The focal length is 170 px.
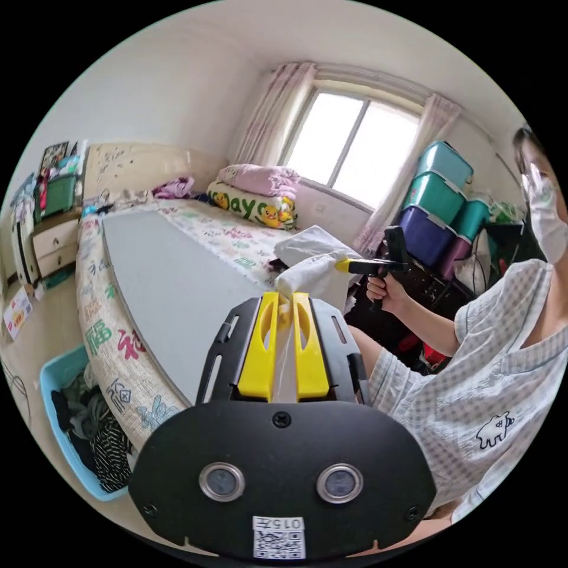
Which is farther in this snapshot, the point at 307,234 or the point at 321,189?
the point at 321,189

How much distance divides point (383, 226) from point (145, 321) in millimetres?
1712

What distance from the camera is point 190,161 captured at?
1476mm

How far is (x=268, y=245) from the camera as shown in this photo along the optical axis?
106.8 cm

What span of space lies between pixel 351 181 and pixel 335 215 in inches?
19.21

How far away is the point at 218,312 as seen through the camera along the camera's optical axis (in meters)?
0.461

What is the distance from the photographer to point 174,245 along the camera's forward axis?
2.213 ft

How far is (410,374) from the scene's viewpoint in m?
0.402

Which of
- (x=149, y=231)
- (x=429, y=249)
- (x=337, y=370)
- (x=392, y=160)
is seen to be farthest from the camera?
(x=392, y=160)

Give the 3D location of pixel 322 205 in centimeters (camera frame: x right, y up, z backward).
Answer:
(40.7, 93.2, -166.2)

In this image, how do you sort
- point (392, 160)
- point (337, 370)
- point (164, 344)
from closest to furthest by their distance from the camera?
point (337, 370)
point (164, 344)
point (392, 160)

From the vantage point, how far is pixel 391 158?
1222 millimetres

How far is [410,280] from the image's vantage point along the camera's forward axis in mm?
1001

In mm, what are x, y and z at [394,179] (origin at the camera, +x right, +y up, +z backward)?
(988, 996, -1106)

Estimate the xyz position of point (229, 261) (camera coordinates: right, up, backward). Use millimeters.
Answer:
(-261, 129, -734)

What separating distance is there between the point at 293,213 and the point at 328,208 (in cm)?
42.1

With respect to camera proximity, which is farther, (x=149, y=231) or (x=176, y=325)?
(x=149, y=231)

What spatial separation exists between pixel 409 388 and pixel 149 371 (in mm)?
695

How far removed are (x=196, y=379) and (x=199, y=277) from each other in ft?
1.252

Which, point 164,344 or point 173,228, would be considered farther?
point 173,228

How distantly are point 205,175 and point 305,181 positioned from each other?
132.5 cm

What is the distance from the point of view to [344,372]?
0.217 ft

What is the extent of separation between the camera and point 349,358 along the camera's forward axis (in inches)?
2.90
